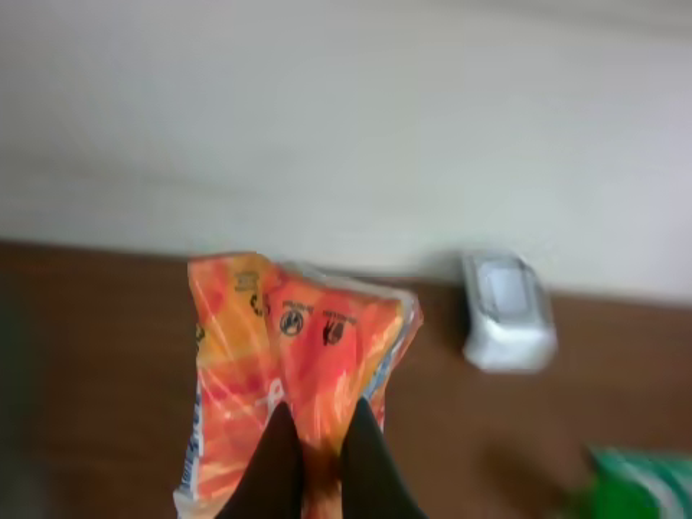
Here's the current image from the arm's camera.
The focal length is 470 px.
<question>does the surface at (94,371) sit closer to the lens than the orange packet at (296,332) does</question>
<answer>no</answer>
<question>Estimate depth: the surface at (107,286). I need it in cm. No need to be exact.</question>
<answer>Somewhere near 57 centimeters.</answer>
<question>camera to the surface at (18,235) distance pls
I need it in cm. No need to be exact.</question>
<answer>I'd estimate 59 centimeters.</answer>
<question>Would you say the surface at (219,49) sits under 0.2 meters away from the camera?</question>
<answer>no</answer>
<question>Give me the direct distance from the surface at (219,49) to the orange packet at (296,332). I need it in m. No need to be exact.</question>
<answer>Somewhere around 0.41 meters.</answer>
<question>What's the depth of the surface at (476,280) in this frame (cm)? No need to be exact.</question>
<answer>58 centimeters, roughly.</answer>
